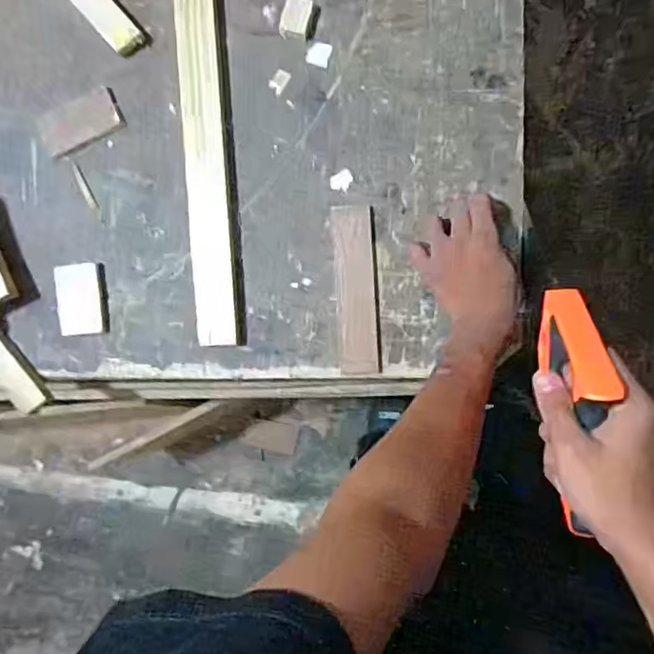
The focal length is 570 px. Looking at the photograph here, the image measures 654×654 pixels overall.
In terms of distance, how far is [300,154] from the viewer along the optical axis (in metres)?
0.615

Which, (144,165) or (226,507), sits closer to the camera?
(144,165)

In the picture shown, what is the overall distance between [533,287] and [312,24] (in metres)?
1.097

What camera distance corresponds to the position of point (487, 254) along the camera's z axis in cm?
54.1

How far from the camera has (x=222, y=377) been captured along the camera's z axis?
623mm

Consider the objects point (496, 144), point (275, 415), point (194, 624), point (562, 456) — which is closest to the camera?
point (194, 624)

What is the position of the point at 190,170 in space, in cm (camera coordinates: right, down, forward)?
(-14.6, -16.5, 61.0)

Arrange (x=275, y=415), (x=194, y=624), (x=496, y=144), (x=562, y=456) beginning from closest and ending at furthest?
(x=194, y=624) < (x=562, y=456) < (x=496, y=144) < (x=275, y=415)

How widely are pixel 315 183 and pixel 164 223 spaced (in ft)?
0.561

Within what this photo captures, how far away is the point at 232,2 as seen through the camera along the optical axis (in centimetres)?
60.8

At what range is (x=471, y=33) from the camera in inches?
23.73

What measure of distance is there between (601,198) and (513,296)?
1.103m

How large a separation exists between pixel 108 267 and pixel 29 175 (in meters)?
0.136

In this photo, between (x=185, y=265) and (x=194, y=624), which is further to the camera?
(x=185, y=265)

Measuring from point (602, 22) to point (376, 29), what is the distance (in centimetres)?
110.5

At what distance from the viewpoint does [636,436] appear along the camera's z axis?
0.359m

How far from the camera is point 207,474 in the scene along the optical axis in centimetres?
151.2

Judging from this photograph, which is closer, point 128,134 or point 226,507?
point 128,134

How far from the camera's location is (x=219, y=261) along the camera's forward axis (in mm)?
612

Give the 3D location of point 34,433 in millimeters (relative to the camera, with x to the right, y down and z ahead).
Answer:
(-797, 292, 1531)

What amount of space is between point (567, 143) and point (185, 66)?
45.88 inches

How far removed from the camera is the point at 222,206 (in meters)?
0.613

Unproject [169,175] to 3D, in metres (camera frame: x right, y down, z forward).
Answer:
(-0.171, -0.163, 0.621)
